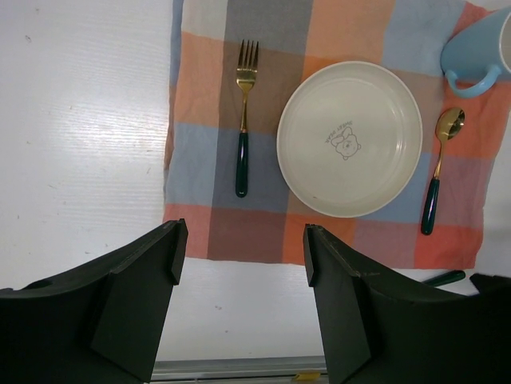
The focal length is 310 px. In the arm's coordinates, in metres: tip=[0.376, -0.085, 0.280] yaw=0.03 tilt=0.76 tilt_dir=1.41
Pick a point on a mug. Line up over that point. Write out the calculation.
Mug: pixel (476, 56)
Going straight down, the gripper lands at: (216, 180)
Gap right in the picture ≈ 0.298 m
Gap up in the picture ≈ 0.148 m
Picture right, in the arm's axes = (cos(yaw), sin(yaw)) = (cos(0.03), sin(0.03)) = (1.000, 0.030)
Picture up, in the arm's axes = (-sin(yaw), cos(yaw)) = (-0.030, 1.000)
Move = gap right * picture right + gap up * picture up = 0.298 * (1.000, 0.030) + 0.148 * (-0.030, 1.000) = (0.294, 0.157) m
Goal = tip + move = (0.376, -0.085) + (0.294, 0.157) = (0.670, 0.072) m
Length of the move = sqrt(0.294^2 + 0.157^2) = 0.333 m
Lined up before the move (within 0.02 m)? 0.333 >= 0.02, so no
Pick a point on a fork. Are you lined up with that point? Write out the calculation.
Fork: pixel (249, 52)
Going straight down, the gripper lands at: (216, 180)
Gap right in the picture ≈ 0.041 m
Gap up in the picture ≈ 0.154 m
Picture right, in the arm's axes = (cos(yaw), sin(yaw)) = (cos(0.03), sin(0.03)) = (1.000, 0.030)
Picture up, in the arm's axes = (-sin(yaw), cos(yaw)) = (-0.030, 1.000)
Move = gap right * picture right + gap up * picture up = 0.041 * (1.000, 0.030) + 0.154 * (-0.030, 1.000) = (0.036, 0.155) m
Goal = tip + move = (0.376, -0.085) + (0.036, 0.155) = (0.412, 0.070) m
Length of the move = sqrt(0.036^2 + 0.155^2) = 0.159 m
Lined up (within 0.02 m)? 0.159 >= 0.02, so no
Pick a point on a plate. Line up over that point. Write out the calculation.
Plate: pixel (350, 134)
Going straight down, the gripper lands at: (216, 180)
Gap right in the picture ≈ 0.178 m
Gap up in the picture ≈ 0.061 m
Picture right, in the arm's axes = (cos(yaw), sin(yaw)) = (cos(0.03), sin(0.03)) = (1.000, 0.030)
Picture up, in the arm's axes = (-sin(yaw), cos(yaw)) = (-0.030, 1.000)
Move = gap right * picture right + gap up * picture up = 0.178 * (1.000, 0.030) + 0.061 * (-0.030, 1.000) = (0.176, 0.066) m
Goal = tip + move = (0.376, -0.085) + (0.176, 0.066) = (0.552, -0.019) m
Length of the move = sqrt(0.176^2 + 0.066^2) = 0.188 m
Lined up before the move (within 0.02 m)? 0.188 >= 0.02, so no
